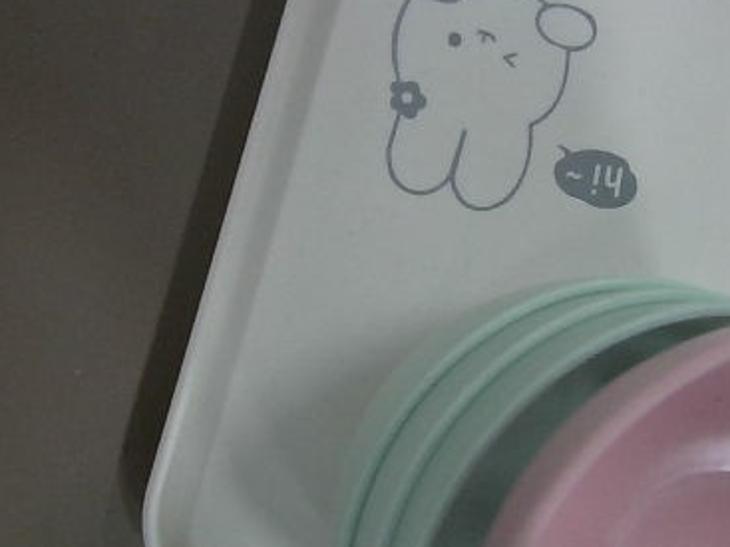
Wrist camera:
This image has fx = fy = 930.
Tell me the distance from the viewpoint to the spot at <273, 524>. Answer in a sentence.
It's 257 millimetres away.
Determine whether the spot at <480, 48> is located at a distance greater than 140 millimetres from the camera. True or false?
true
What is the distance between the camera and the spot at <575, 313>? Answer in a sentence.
The depth is 257 millimetres.
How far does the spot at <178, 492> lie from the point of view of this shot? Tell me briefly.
242 millimetres, roughly.
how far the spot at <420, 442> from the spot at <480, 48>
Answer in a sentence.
I get 106 millimetres.
